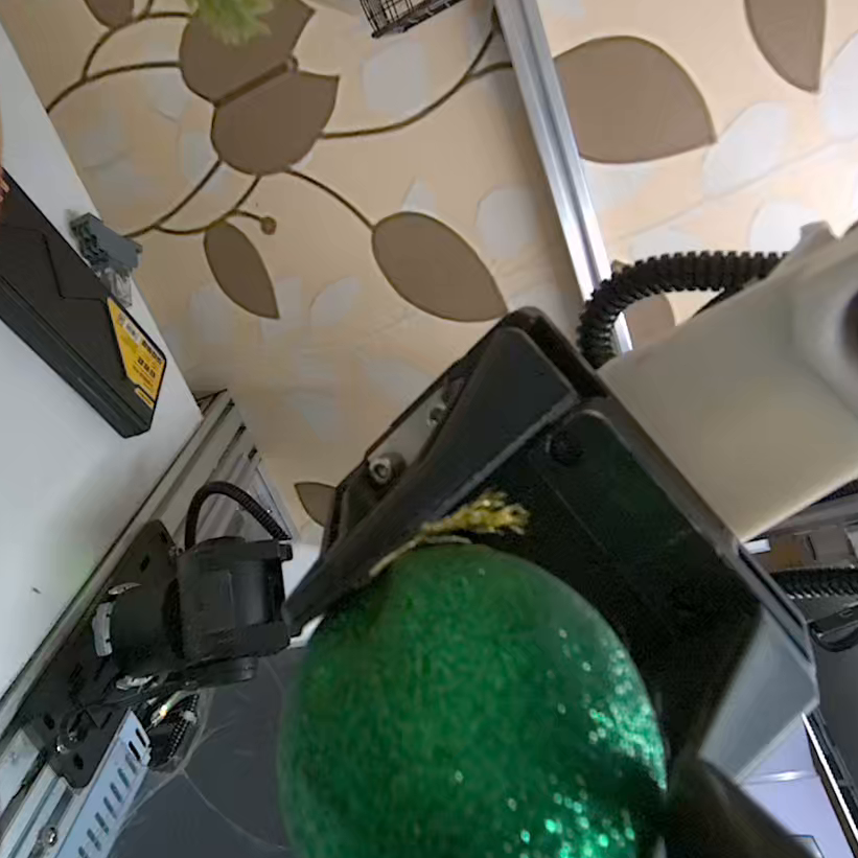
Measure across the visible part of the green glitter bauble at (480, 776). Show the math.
Physical size ≈ 4.9 cm
Opposite edges: (286, 712), (650, 833)
Apparent size = √((650 − 286)² + (833 − 712)²) = 384 px
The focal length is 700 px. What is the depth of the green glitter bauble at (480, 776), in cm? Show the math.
Depth = focal length × physical size / apparent size = 700 × 4.9 / 384 = 8.9 cm
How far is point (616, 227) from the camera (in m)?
0.64
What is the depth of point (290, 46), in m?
0.63
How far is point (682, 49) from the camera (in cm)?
56.9
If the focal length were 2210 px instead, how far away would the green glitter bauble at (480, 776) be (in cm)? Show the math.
Depth = focal length × physical size / apparent size = 2210 × 4.9 / 384 = 28.2 cm
